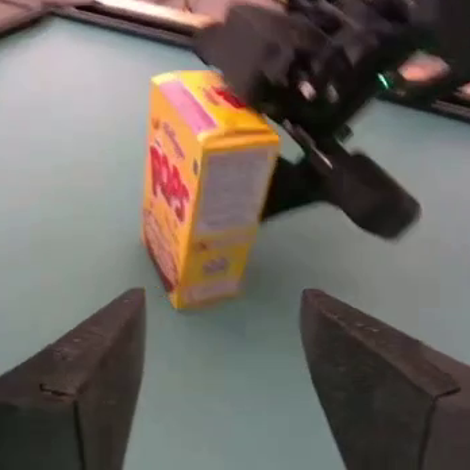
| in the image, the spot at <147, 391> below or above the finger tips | below |
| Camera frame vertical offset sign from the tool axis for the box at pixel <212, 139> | up |
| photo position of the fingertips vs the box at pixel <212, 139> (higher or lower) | lower |
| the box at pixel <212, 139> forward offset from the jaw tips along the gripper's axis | 10.4 centimeters |
